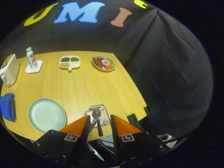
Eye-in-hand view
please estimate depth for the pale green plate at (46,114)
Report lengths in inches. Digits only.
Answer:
8.3
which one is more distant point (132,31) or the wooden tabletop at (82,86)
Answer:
point (132,31)
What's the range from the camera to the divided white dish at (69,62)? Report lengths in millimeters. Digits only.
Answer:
488
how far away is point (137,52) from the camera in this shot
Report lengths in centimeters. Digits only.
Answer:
76.3
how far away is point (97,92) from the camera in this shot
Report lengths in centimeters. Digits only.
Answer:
44.5
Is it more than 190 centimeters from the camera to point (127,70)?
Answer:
no
